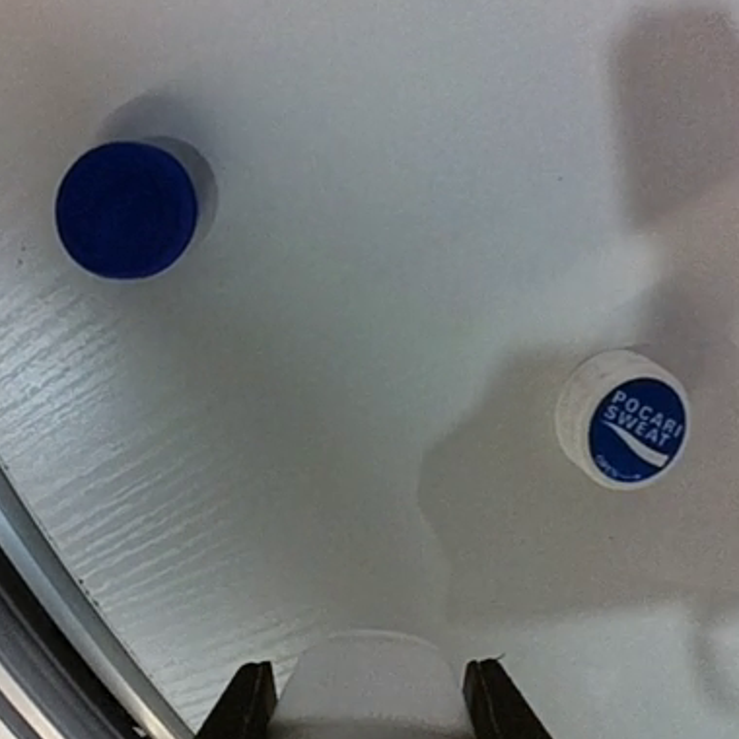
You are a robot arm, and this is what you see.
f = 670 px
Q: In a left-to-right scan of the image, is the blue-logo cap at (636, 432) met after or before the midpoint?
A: after
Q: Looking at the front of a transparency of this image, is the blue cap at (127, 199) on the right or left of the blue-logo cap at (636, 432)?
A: left
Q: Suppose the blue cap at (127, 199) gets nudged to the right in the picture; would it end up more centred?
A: yes
